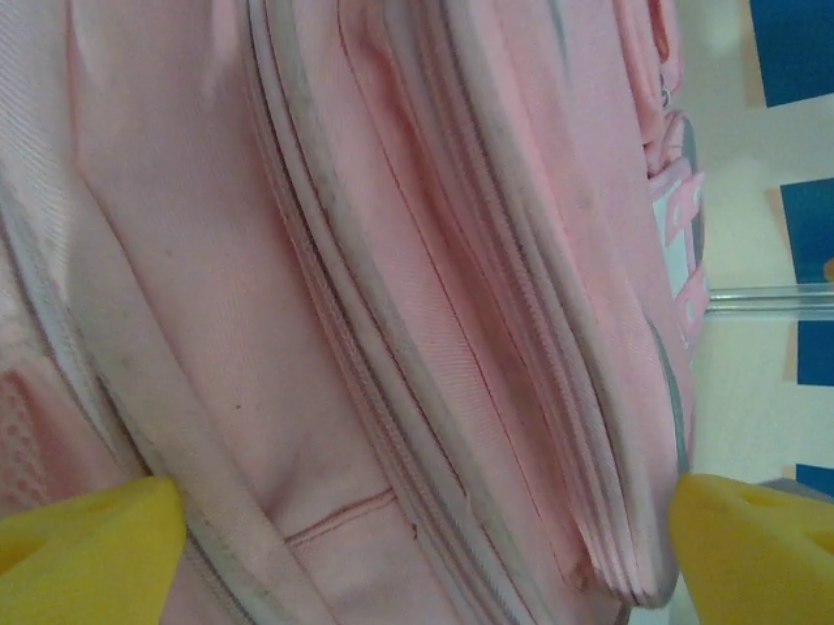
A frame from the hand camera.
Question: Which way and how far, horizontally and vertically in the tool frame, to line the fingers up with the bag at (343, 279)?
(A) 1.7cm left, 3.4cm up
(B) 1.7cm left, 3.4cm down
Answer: (A) 1.7cm left, 3.4cm up

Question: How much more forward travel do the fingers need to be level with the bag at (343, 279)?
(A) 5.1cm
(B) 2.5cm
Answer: (B) 2.5cm

